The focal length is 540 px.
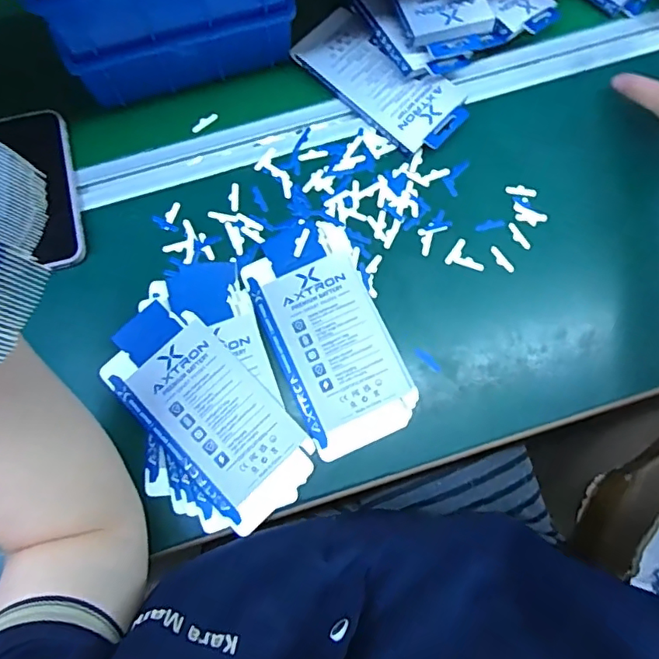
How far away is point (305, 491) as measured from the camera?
418 mm

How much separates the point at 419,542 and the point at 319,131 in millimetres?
359

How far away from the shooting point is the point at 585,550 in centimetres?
52.5

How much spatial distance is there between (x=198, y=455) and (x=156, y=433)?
0.040 meters

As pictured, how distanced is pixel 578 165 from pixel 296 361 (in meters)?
0.312

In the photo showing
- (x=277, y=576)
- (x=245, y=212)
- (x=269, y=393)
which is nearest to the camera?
(x=277, y=576)

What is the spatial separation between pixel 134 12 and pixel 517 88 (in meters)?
0.336

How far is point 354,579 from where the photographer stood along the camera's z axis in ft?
1.020

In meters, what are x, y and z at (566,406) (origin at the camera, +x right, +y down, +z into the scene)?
(0.190, 0.062, 0.431)

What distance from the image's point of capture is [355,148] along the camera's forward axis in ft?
1.600

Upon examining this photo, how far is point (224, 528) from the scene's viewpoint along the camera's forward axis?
16.19 inches

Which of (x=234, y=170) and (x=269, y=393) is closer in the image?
(x=269, y=393)

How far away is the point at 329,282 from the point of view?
453 mm

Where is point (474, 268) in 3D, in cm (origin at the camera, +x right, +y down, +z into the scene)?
(12.6, -5.3, 46.4)

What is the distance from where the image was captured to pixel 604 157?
0.491 metres

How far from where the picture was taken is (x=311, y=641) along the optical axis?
10.87 inches

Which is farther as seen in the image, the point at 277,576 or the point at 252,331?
the point at 252,331

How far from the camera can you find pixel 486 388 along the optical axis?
17.35 inches

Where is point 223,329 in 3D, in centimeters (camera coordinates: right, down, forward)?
(-8.7, 0.0, 44.1)

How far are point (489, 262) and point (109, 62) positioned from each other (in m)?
0.360

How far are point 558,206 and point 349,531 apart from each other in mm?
330

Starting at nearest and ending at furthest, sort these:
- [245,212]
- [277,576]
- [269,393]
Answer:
[277,576] → [269,393] → [245,212]

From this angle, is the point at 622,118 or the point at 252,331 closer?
the point at 252,331
